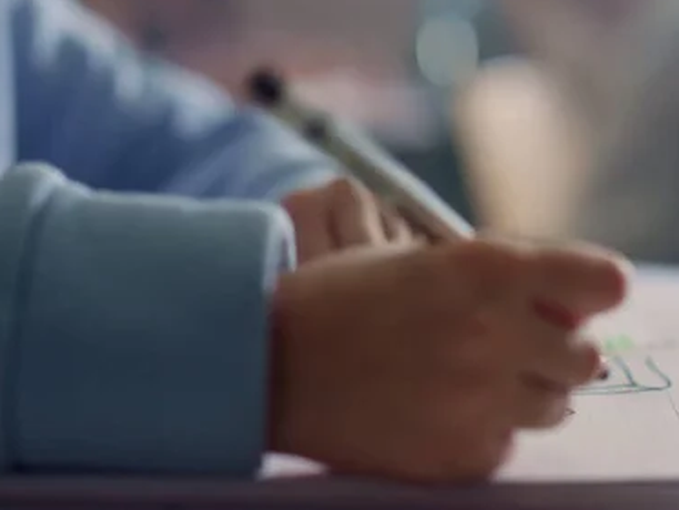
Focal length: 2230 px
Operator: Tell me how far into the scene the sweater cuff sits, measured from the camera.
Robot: 65.1 centimeters
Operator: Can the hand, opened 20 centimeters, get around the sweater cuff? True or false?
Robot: true
